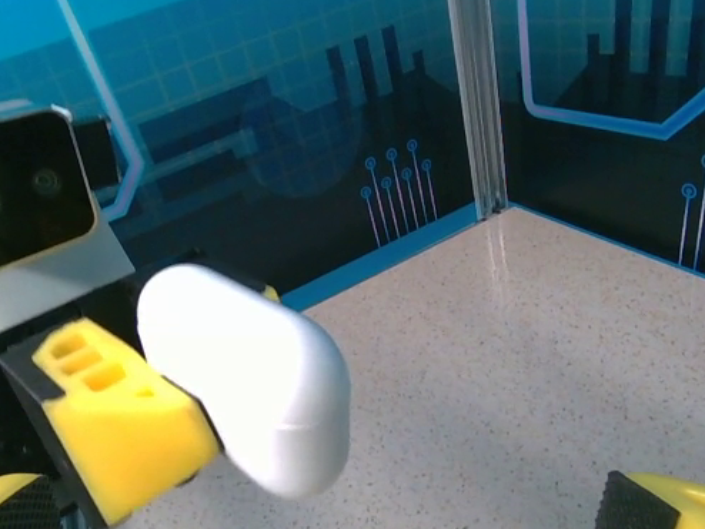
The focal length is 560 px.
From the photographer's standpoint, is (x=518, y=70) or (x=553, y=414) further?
(x=518, y=70)

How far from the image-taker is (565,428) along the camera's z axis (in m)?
0.51

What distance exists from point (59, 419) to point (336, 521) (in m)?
0.41

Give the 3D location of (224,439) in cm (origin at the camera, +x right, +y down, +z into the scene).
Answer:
(-2.8, 3.8, 11.8)

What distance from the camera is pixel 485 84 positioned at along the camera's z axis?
85.4cm

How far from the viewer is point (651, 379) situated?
538 mm

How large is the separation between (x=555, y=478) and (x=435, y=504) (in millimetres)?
102

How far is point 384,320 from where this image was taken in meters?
0.71

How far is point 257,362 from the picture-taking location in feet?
0.35

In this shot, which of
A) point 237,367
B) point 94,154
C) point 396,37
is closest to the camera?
point 237,367

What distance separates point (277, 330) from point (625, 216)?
0.74m

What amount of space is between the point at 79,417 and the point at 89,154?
0.09 meters

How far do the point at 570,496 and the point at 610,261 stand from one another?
1.170 feet

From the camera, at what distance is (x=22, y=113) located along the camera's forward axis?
154 millimetres

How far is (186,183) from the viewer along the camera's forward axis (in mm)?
718

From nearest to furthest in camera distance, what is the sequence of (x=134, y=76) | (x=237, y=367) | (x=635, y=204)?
1. (x=237, y=367)
2. (x=134, y=76)
3. (x=635, y=204)

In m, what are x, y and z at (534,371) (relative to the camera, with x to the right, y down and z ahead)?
(0.186, 0.111, 0.580)

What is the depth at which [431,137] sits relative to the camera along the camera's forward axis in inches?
34.44

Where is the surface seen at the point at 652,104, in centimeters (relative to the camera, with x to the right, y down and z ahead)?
(33.4, -17.8, 65.0)

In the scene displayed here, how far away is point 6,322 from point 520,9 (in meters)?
0.76

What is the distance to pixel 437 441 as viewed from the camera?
20.81 inches

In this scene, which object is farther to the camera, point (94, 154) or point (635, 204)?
point (635, 204)

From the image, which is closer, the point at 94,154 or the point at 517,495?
the point at 94,154
